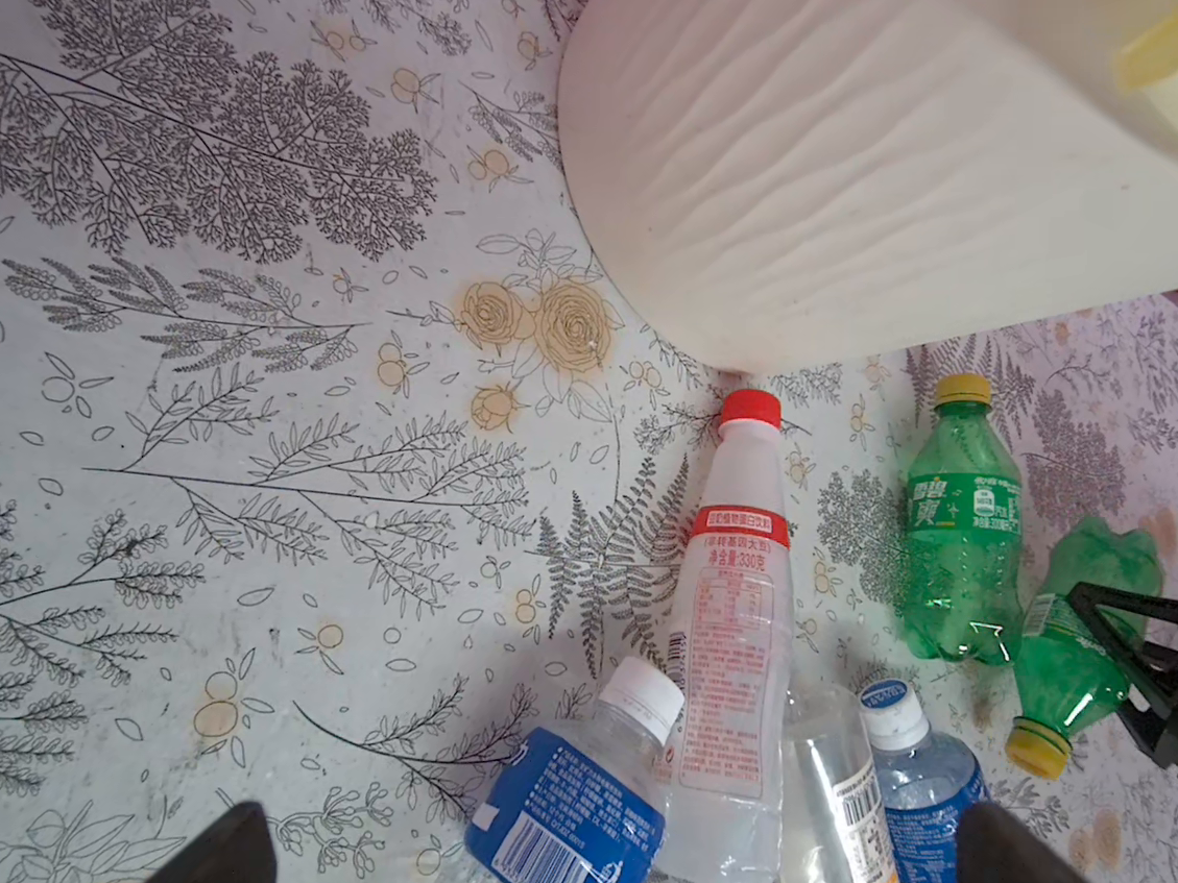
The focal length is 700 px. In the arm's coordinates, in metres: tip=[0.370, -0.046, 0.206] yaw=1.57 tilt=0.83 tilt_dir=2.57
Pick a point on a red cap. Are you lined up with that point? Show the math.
Red cap: pixel (751, 408)
Where the gripper would land if lowered vertically: (341, 692)
Offset right in the image: about 0.181 m
Offset up in the image: about 0.117 m
Image right, in the arm's axes = (cos(yaw), sin(yaw)) = (cos(1.57), sin(1.57)) = (0.001, 1.000)
Image up, in the arm's axes = (-sin(yaw), cos(yaw)) = (-1.000, 0.001)
Move = offset right * image right + offset up * image up = 0.181 * (0.001, 1.000) + 0.117 * (-1.000, 0.001) = (-0.117, 0.181) m
Target = tip + move = (0.370, -0.046) + (-0.117, 0.181) = (0.253, 0.135) m
Distance to move = sqrt((-0.117)^2 + 0.181^2) = 0.216 m
Lined up (within 0.02 m)? 0.216 >= 0.02, so no
